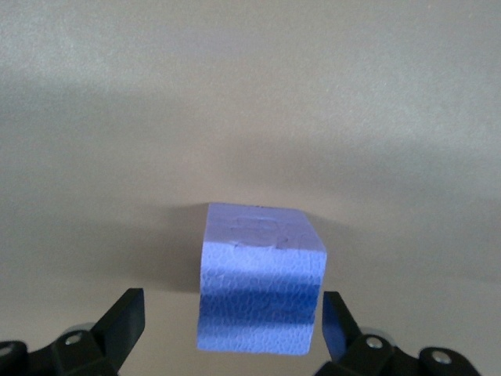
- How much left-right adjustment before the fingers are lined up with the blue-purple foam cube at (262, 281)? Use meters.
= right 0.015
